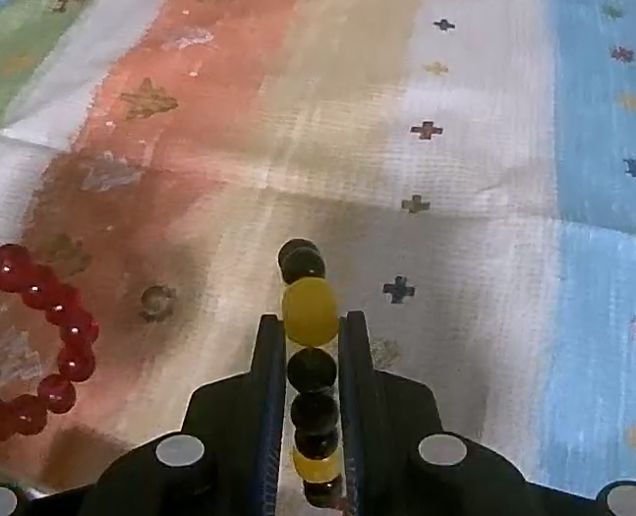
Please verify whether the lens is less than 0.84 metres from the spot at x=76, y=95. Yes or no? Yes.
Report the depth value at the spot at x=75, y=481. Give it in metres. Depth: 0.26 metres.
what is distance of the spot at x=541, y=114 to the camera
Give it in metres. It's roughly 0.37 metres from the lens.
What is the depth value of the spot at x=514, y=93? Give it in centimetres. Approximately 38 centimetres.
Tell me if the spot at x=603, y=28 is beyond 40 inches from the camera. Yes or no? No.
